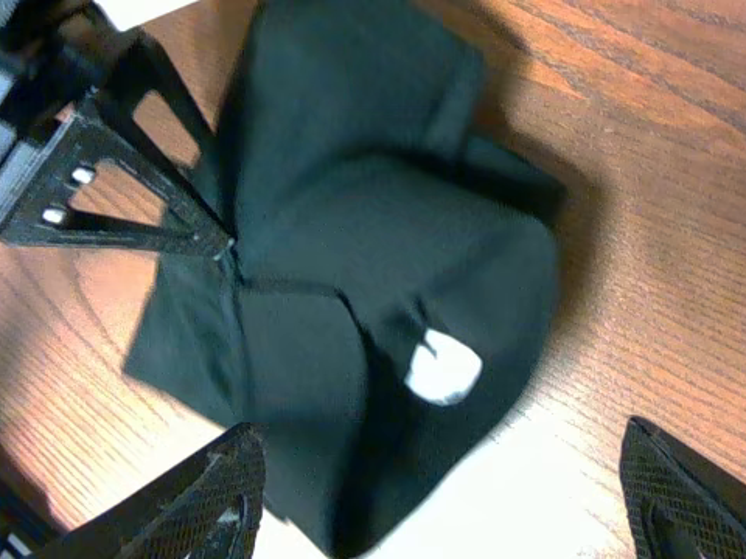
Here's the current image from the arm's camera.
Prompt: How wide does the small white label @ 445,371 measure? Answer in cm.
Response: 3.1 cm

Prompt: From this vantage point, how far off is the dark fabric? Answer in cm.
Response: 22.9 cm

